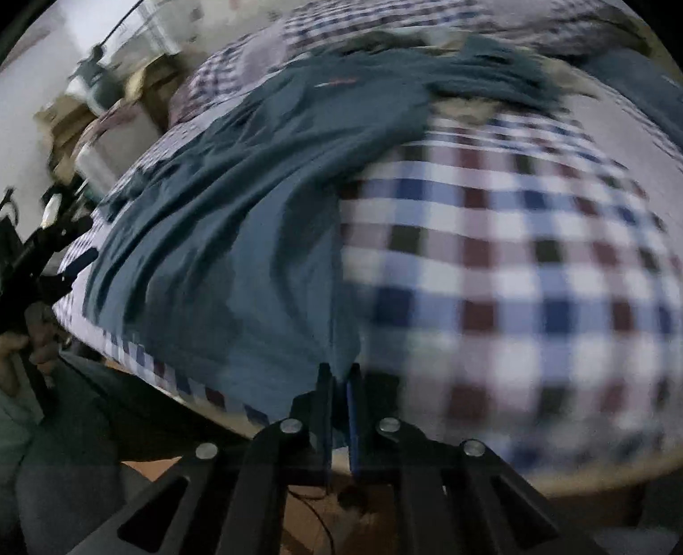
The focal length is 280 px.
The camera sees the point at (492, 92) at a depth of 27.2 centimeters.
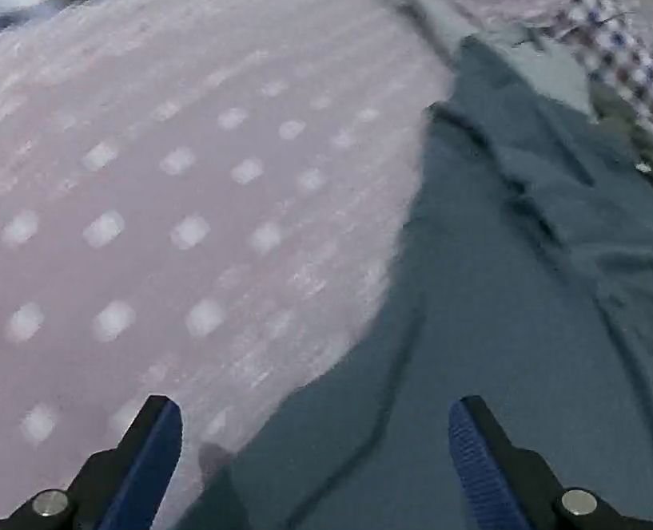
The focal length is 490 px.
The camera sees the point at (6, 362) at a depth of 12.2 centimeters.
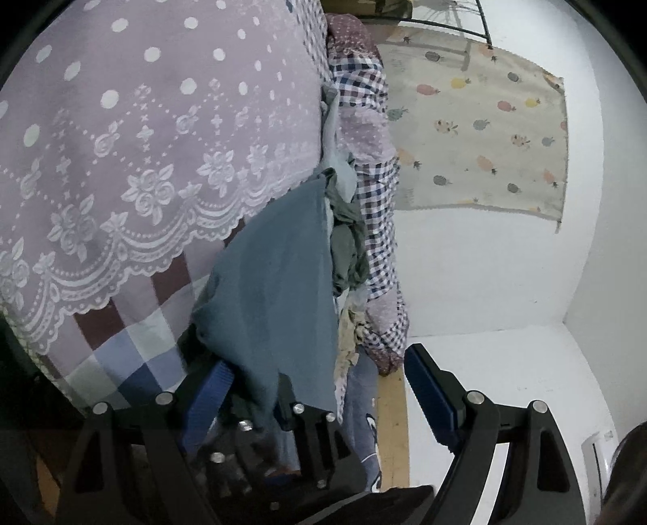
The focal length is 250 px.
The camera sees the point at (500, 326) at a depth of 178.3 centimeters.
